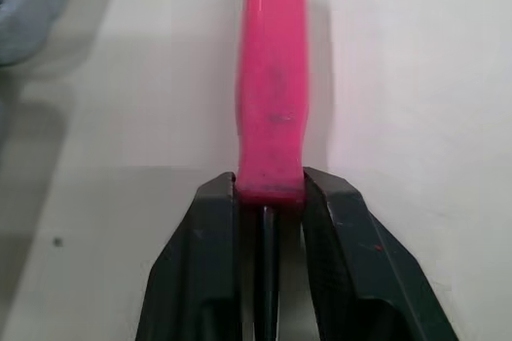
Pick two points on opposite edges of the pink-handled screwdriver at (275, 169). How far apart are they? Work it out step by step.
Actual span: about 1.4 cm
Opposite edges: (240, 168), (303, 170)
Apparent span = sqrt((303 - 240)^2 + (170 - 168)^2) = 63 px
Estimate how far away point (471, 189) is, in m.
0.101
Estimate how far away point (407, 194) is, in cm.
10.0
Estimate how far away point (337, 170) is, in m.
0.103
